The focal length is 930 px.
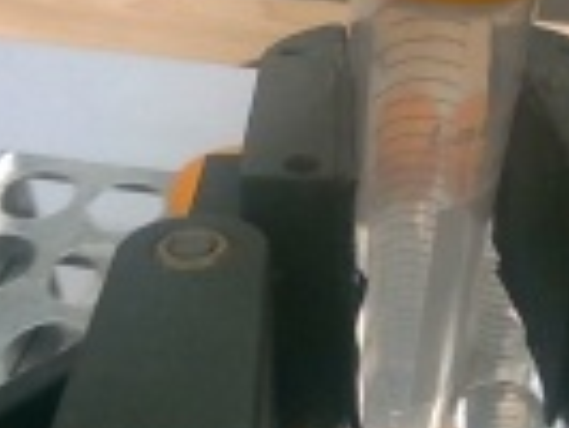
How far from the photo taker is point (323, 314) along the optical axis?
0.267 ft

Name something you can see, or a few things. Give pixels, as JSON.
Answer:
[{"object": "clear graduated tube", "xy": [434, 224]}]

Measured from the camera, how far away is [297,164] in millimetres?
80

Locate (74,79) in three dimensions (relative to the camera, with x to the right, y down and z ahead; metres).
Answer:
(-0.090, -0.059, 0.408)

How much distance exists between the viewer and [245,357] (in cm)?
6.3

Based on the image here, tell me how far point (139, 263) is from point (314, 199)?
0.60 inches

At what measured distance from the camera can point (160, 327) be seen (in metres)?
0.066

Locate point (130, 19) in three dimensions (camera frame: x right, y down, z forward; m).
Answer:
(-0.080, -0.102, 0.485)

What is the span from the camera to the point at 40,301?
8.27 inches

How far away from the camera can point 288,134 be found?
0.083 metres

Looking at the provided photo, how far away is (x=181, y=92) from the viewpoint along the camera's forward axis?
397 mm

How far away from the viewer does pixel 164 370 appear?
6.2 cm

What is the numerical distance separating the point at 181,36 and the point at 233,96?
0.310ft
